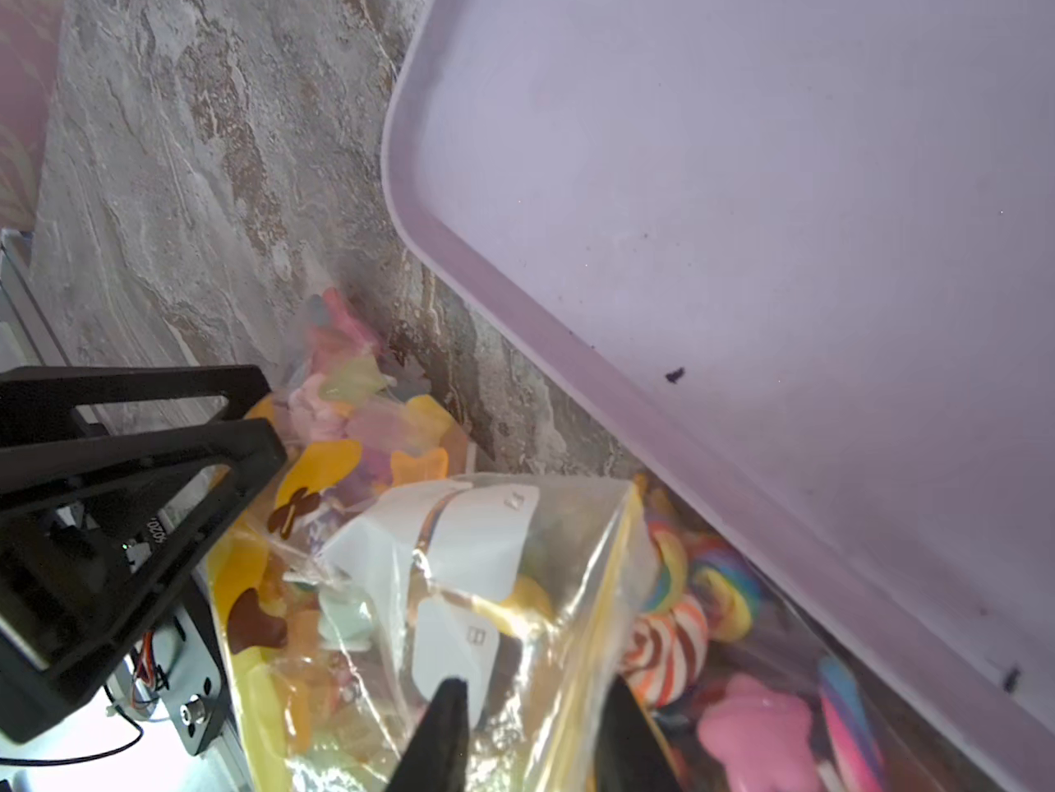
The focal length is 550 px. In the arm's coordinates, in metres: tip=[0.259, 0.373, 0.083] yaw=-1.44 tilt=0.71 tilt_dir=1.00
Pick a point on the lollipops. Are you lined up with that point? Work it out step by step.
Lollipops: at (670, 643)
Spot straight below the gripper: (530, 705)
Error right in the picture ≈ 0.010 m
Error up in the picture ≈ -0.003 m
Picture right, in the arm's axes = (cos(yaw), sin(yaw)) = (cos(-1.44), sin(-1.44)) = (0.130, -0.991)
Picture up, in the arm's axes = (-sin(yaw), cos(yaw)) = (0.991, 0.130)
Move = error right × picture right + error up × picture up = 0.010 × (0.130, -0.991) + (-0.003) × (0.991, 0.130) = (-0.002, -0.010) m
Target = tip + move = (0.259, 0.373) + (-0.002, -0.010) = (0.257, 0.363) m
Length of the move = √((-0.002)² + (-0.010)²) = 0.010 m
Lined up (within 0.02 m)? 0.010 < 0.02, so yes
